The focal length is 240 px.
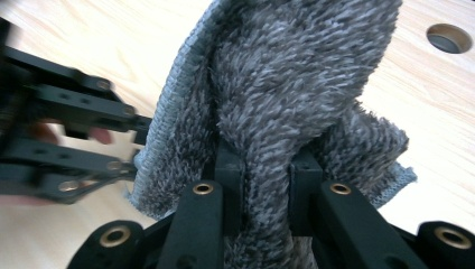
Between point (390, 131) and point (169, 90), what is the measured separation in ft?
0.257

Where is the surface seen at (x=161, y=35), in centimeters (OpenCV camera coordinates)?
(-9.7, -12.6, 30.8)

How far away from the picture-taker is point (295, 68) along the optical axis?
75 millimetres

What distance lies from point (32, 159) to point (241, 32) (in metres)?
0.124

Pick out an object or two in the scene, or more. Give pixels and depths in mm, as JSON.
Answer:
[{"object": "grey cloth", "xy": [291, 73], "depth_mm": 75}]

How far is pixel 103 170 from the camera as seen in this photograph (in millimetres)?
138

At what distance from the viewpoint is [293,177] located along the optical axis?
0.076 metres

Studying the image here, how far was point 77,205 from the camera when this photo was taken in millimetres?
218

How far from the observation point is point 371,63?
0.073 m

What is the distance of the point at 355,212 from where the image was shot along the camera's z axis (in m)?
0.060

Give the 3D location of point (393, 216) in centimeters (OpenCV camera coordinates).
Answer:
(13.3, 7.0, 20.6)

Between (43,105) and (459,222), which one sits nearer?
(43,105)

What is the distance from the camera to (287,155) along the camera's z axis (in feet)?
0.253

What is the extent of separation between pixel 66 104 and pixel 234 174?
5.10 inches

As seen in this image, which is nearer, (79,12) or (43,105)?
(43,105)

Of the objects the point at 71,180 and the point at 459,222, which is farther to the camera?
the point at 459,222

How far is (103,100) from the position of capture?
0.530 ft

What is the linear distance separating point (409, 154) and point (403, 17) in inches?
7.66
